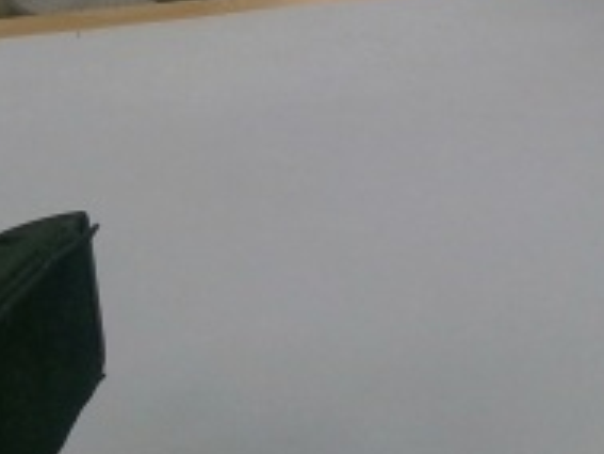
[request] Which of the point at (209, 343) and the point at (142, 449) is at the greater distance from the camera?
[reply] the point at (209, 343)
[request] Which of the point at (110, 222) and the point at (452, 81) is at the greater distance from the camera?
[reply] the point at (452, 81)
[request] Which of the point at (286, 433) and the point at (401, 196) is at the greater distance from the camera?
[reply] the point at (401, 196)
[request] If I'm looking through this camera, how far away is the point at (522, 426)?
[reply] approximately 18.0 cm
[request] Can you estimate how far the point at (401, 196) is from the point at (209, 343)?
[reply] approximately 10.1 cm
